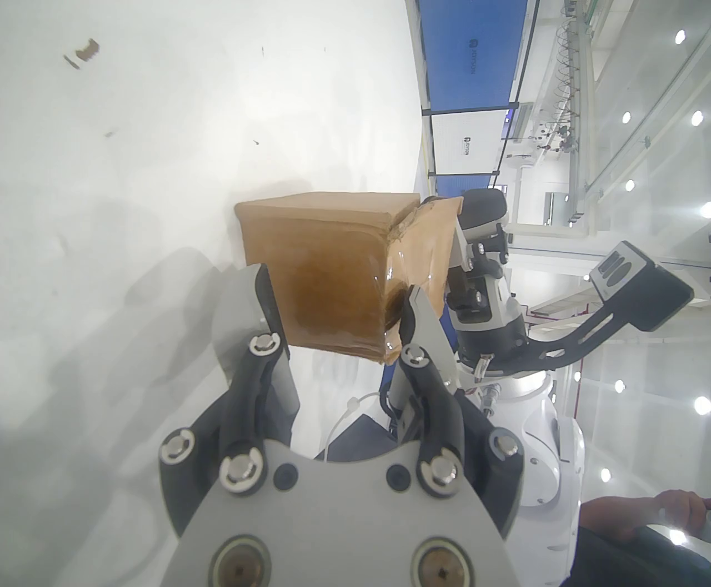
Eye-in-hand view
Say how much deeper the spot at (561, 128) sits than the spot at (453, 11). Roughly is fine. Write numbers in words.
Two hundred sixty-nine centimetres.
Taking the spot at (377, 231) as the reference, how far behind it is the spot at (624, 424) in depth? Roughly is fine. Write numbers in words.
Four hundred twenty-nine centimetres.
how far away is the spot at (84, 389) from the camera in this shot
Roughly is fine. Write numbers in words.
Eight centimetres.
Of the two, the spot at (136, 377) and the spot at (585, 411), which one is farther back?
The spot at (585, 411).
